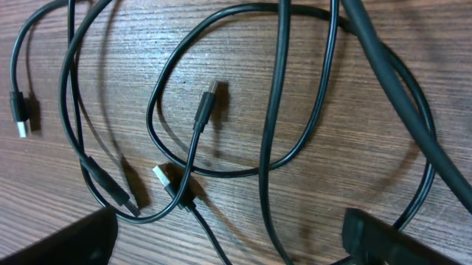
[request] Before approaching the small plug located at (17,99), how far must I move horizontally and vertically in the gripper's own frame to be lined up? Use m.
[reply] Left: 0.159 m, then up: 0.020 m.
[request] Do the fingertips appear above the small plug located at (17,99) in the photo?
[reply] No.
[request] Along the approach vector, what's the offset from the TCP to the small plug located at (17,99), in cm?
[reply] Approx. 9.5 cm.
